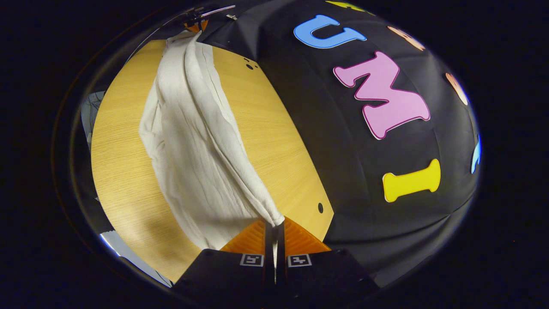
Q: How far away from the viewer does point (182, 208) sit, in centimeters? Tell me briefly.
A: Point (182, 208) sits about 15.8cm away.
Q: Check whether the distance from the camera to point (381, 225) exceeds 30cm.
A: yes
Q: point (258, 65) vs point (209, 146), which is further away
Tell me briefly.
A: That's point (258, 65).
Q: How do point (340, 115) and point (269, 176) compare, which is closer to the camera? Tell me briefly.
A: It's point (269, 176).
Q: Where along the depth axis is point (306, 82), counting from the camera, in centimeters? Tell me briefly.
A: Close to 52.2cm.
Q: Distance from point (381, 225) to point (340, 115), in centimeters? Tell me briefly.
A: The distance is about 67.5cm.
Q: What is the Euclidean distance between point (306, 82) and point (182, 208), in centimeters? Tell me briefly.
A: Somewhere around 66.0cm.
